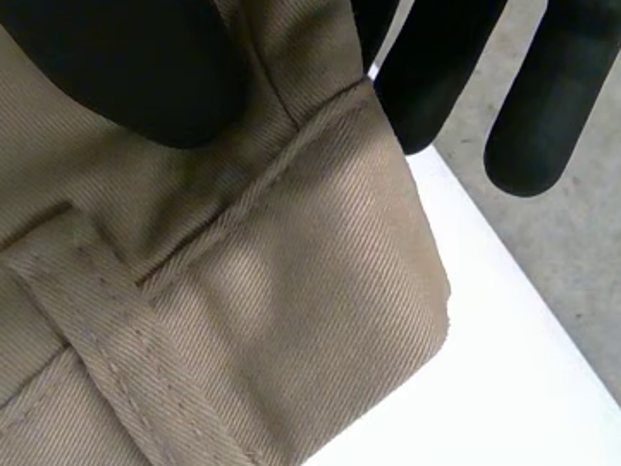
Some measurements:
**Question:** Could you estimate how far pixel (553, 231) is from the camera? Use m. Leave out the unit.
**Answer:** 0.622

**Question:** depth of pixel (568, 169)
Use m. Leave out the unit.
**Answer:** 0.598

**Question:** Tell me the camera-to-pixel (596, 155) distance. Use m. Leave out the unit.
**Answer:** 0.585

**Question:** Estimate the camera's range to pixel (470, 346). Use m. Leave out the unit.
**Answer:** 0.447

